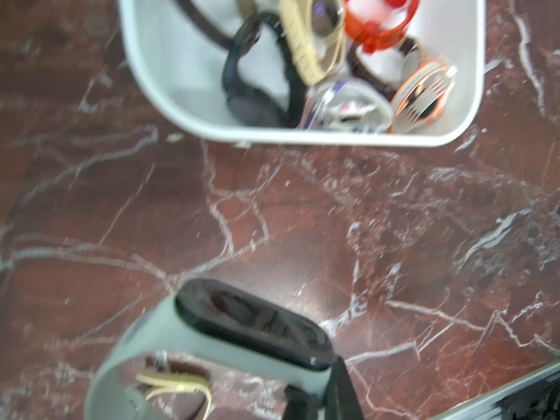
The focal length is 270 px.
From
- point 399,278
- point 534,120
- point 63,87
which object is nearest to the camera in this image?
point 63,87

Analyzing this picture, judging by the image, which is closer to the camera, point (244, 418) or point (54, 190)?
point (54, 190)

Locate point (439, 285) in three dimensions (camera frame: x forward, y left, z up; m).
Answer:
(0.273, -0.176, -0.079)

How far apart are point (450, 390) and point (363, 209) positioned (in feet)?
0.75

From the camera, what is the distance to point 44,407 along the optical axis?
0.22 m

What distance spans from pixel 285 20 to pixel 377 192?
0.15 meters

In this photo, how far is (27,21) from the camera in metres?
0.21

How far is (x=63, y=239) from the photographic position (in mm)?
215

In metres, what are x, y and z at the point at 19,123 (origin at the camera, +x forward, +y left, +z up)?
(0.208, 0.169, 0.053)

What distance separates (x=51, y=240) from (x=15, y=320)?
55 mm

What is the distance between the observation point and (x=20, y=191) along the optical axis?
0.21 m

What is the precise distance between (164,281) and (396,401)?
10.16 inches

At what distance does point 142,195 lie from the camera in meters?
0.22

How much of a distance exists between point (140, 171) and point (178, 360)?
0.470 ft

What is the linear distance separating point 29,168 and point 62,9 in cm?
10.3

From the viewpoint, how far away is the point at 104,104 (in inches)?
8.47

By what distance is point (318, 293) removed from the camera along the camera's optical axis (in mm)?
249

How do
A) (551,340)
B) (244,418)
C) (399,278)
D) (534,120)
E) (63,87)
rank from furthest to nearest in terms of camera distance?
1. (551,340)
2. (534,120)
3. (399,278)
4. (244,418)
5. (63,87)

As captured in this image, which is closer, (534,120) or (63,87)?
(63,87)

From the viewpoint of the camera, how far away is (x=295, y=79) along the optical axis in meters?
0.22

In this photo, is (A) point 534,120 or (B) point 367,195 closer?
(B) point 367,195

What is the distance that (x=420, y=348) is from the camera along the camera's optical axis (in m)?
0.27

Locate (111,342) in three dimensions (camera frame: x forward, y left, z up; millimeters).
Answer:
(222, 124, -94)
